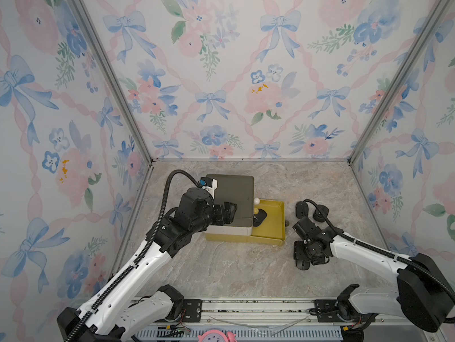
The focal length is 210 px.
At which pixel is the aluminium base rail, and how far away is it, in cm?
(232, 313), 76.3 cm
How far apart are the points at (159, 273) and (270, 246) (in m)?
0.464
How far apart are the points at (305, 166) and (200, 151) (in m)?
0.608
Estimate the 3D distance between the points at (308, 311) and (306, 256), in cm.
19.0
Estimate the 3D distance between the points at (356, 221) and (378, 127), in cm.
47.9
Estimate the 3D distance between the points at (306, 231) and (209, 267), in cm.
42.1
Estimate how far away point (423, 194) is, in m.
0.790
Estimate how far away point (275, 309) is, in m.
0.775
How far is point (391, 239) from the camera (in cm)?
96.2
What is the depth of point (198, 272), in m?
0.849
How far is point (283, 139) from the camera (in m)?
1.170
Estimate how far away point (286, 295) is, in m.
0.797
